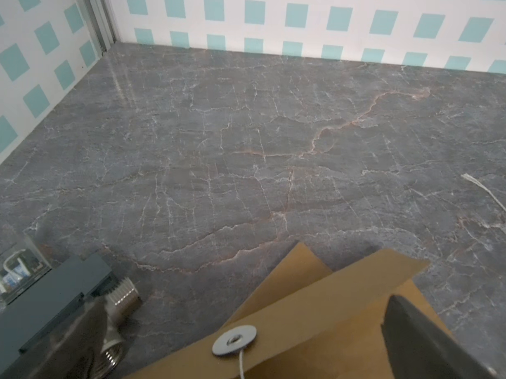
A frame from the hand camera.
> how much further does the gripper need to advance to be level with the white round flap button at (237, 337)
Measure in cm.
Roughly 2.9 centimeters ahead of the tips.
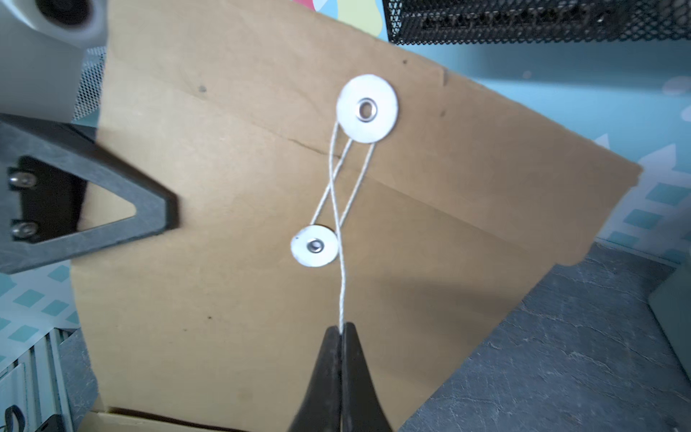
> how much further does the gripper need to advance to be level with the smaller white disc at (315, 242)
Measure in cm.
Roughly 3.5 centimeters ahead of the tips.
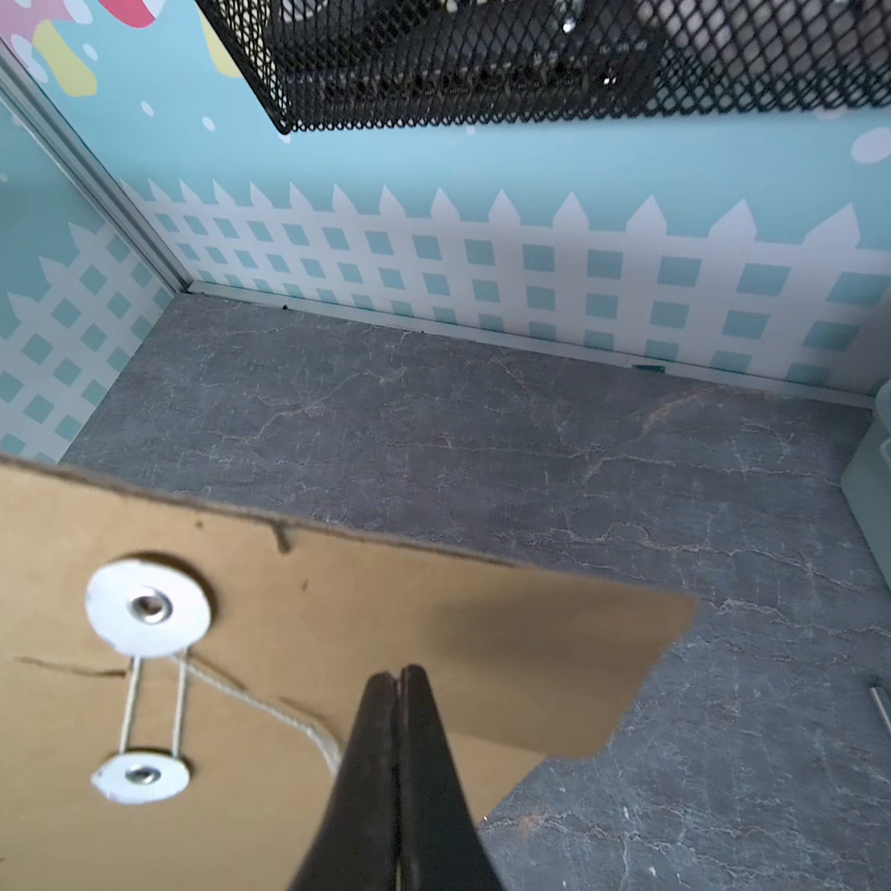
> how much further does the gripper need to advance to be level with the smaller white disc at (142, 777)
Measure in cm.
Roughly 1.6 centimeters ahead of the tips.
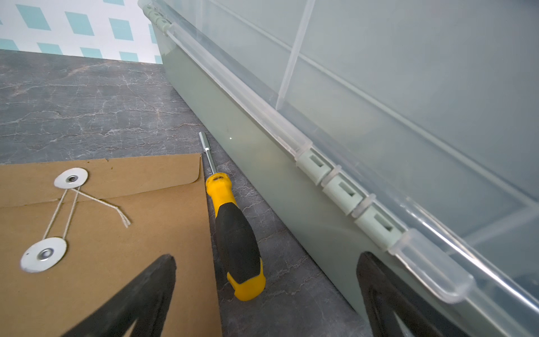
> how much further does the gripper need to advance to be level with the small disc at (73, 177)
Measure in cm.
Roughly 9.7 centimeters ahead of the tips.
